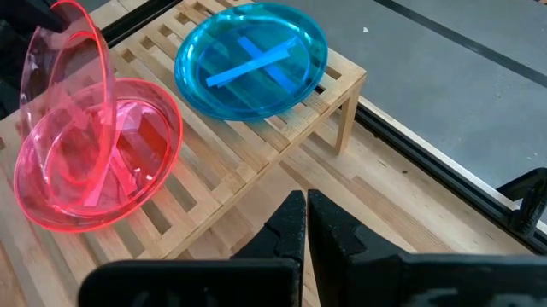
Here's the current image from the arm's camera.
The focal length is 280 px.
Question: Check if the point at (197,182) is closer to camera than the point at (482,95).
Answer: yes

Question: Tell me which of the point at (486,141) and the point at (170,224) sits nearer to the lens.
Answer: the point at (170,224)

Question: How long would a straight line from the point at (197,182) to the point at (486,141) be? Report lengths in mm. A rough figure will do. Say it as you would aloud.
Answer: one thousand five hundred six millimetres

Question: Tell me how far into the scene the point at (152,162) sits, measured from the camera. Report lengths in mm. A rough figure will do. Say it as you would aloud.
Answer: two hundred fifty-one millimetres

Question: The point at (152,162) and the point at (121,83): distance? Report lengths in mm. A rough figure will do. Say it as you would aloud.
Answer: ninety-nine millimetres

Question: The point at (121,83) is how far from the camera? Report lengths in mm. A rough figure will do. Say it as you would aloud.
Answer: two hundred eighty-four millimetres

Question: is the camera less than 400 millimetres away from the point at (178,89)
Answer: yes

